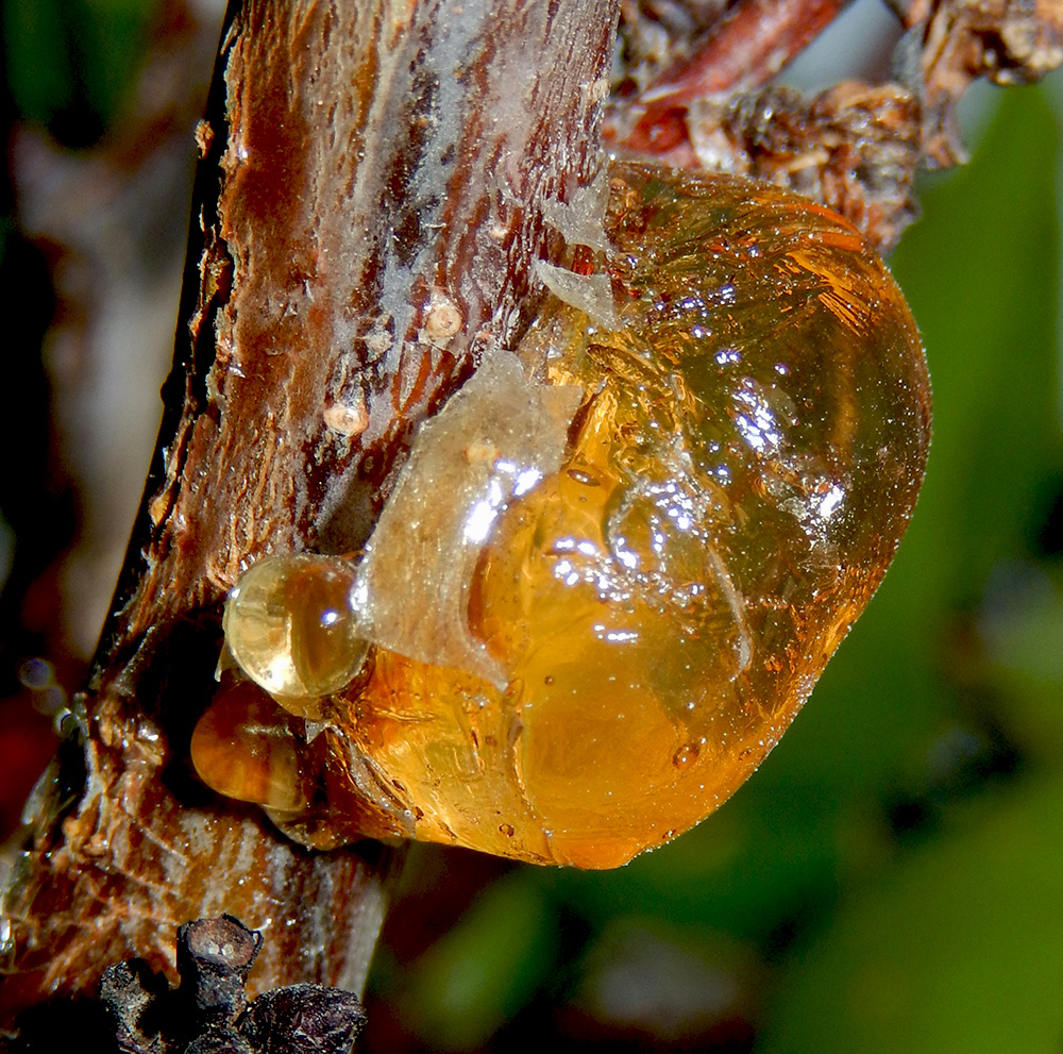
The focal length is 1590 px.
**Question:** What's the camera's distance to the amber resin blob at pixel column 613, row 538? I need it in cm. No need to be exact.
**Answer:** ~5 centimetres

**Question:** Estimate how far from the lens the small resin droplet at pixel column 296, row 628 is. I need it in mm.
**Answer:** ~49 millimetres

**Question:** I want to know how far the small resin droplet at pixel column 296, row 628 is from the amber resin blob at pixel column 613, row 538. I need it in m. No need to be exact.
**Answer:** ~0.01 metres

